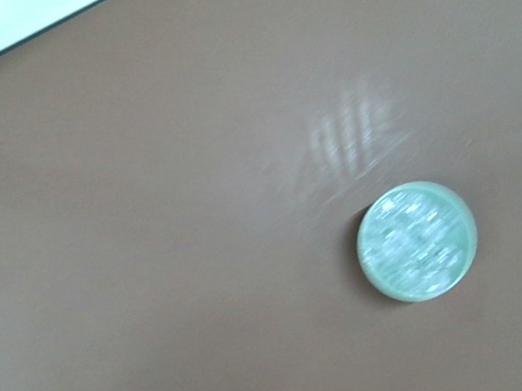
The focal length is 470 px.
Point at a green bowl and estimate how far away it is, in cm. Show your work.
Pixel: (418, 231)
Opposite edges: (373, 285), (460, 198)
Apparent span = sqrt((460 - 373)^2 + (285 - 198)^2) = 123 px
Physical span ≈ 14.2 cm
Depth = focal length * physical span / apparent span = 470 * 14.2 / 123 = 54.3 cm
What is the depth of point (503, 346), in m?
0.602
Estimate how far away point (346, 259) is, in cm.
59.5
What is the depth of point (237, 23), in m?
0.584
